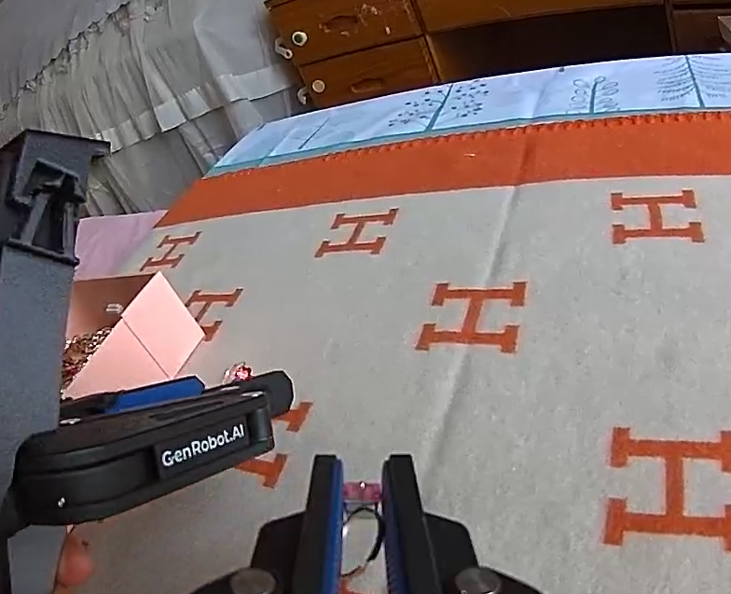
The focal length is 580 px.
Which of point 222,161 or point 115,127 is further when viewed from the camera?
point 115,127

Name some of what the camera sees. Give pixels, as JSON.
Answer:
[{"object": "pink stone", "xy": [363, 491]}]

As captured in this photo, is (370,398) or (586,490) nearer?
(586,490)

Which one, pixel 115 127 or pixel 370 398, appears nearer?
pixel 370 398

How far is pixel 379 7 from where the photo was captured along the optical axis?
1.07 metres

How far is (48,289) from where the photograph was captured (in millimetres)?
132

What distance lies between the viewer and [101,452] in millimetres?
125

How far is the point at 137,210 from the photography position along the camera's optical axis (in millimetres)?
1629

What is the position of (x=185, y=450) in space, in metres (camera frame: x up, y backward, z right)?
(-0.041, -0.146, -0.049)

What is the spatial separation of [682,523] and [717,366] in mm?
65

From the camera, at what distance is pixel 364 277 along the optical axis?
0.30 m

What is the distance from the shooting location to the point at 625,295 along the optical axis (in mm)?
225

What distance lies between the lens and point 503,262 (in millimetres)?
272

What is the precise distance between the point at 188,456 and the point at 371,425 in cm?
9.4

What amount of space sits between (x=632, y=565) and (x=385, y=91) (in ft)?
3.96

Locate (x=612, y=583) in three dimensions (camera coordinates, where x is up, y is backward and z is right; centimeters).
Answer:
(-8.3, -14.1, 7.3)

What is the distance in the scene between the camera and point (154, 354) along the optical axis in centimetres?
29.0

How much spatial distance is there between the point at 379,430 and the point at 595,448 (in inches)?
3.34
